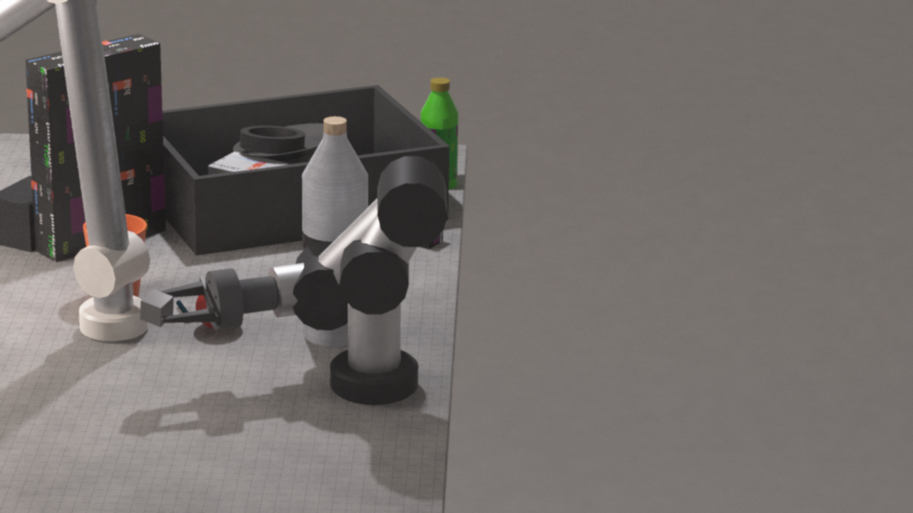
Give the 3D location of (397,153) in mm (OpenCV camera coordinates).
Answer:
(-88, -154, 3914)

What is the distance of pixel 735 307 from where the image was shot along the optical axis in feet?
19.757

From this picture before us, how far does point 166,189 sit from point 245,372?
0.554 m

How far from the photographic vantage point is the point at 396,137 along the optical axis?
4121 mm

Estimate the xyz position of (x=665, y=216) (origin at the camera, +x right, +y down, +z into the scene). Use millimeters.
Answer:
(521, -100, 6533)

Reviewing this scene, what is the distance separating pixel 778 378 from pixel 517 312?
2.128 ft

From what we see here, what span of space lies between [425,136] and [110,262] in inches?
26.36

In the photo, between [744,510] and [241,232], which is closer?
[241,232]

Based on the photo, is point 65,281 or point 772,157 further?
point 772,157

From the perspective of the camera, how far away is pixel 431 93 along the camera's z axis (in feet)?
13.341

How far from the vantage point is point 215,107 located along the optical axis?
409.1 cm

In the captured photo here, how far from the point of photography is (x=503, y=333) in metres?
5.867

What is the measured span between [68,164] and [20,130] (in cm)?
331.6

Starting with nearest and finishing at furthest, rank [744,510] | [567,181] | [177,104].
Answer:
[744,510] < [567,181] < [177,104]

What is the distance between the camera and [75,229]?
3819mm

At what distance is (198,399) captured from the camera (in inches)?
134.08

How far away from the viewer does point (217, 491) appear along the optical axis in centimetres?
317.3
